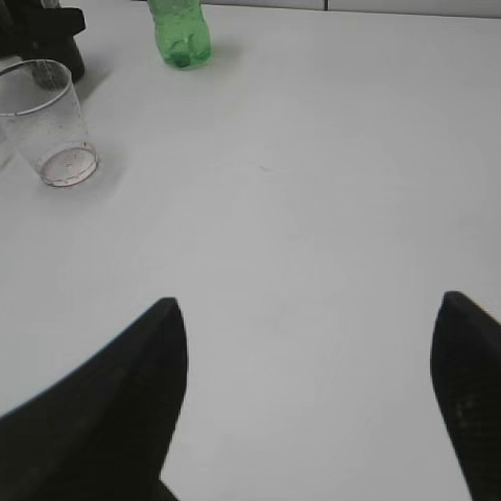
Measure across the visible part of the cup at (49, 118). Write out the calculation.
Real span ≈ 6.5 cm
Endpoints: (15, 147), (76, 97)
Span in pixels = √((76 - 15)² + (147 - 97)²) = 79 px
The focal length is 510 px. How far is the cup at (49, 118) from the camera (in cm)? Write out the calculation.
Distance = focal length · real span / span in pixels = 510 · 6.5 / 79 = 42.0 cm
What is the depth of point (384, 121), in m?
0.513
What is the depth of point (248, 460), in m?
0.317
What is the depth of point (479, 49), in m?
0.584
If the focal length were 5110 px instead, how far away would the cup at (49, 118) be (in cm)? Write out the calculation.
Distance = focal length · real span / span in pixels = 5110 · 6.5 / 79 = 420.4 cm
